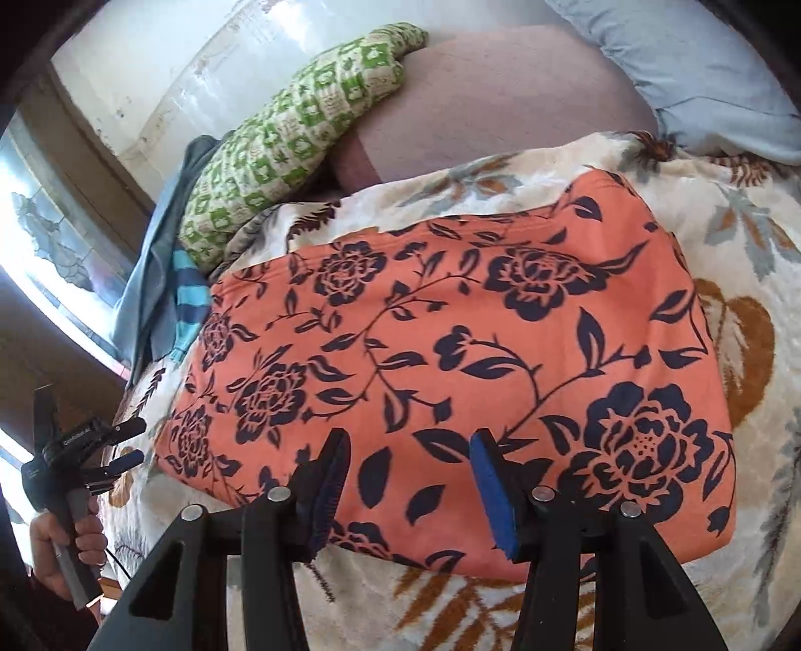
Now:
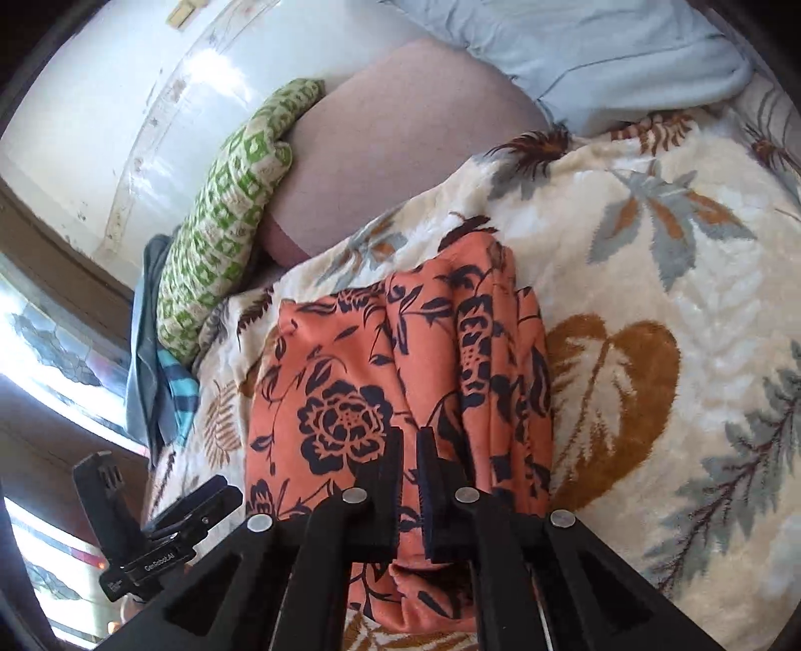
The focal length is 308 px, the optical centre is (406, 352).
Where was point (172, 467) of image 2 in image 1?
[157, 386]
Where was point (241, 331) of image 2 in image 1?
[293, 237]
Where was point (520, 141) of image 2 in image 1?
[643, 135]
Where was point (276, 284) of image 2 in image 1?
[344, 199]
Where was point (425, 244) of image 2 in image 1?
[549, 188]
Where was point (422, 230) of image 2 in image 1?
[540, 178]
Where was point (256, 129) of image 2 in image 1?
[378, 40]
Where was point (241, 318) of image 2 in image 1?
[295, 224]
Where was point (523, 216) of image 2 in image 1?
[642, 193]
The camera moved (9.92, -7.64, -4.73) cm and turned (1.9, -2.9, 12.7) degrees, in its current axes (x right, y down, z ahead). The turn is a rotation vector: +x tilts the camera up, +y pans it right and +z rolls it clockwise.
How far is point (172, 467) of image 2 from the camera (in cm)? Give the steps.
In image 1: (157, 386)
Lens distortion: too large to triangulate
Depth ≈ 48.1 cm
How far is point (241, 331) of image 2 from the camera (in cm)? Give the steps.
In image 1: (293, 237)
Lens distortion: too large to triangulate
Depth ≈ 44.2 cm
